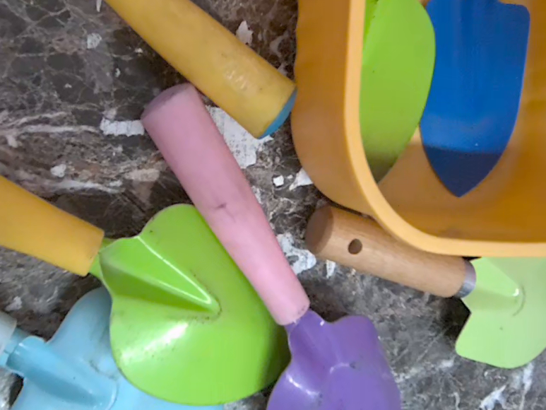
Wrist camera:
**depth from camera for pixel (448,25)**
0.247 m

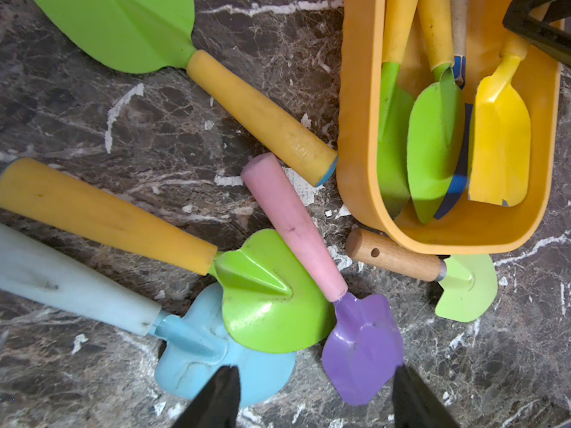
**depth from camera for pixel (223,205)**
0.199 m

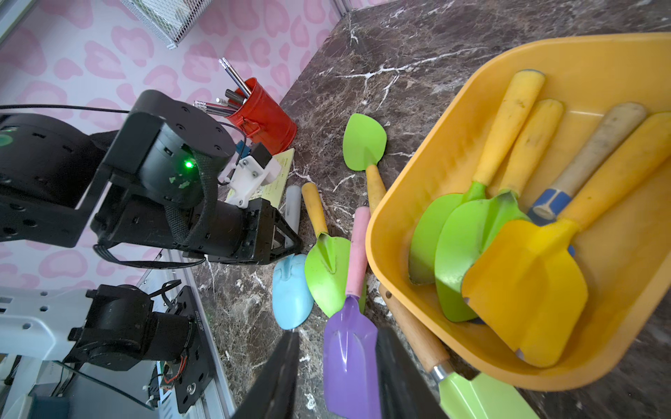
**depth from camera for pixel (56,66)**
0.416 m

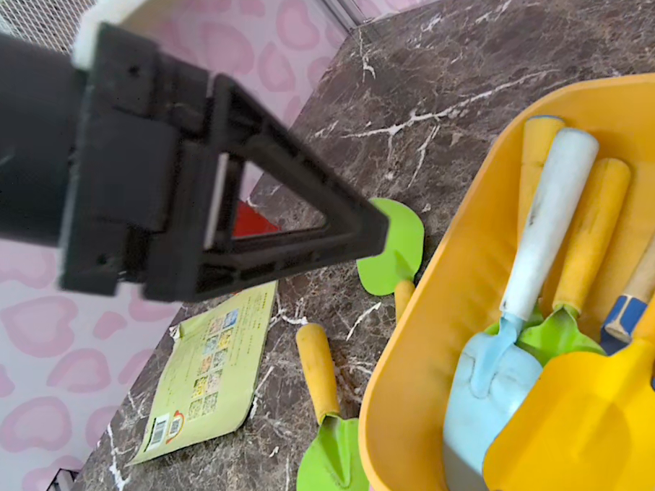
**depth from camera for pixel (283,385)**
0.451 m

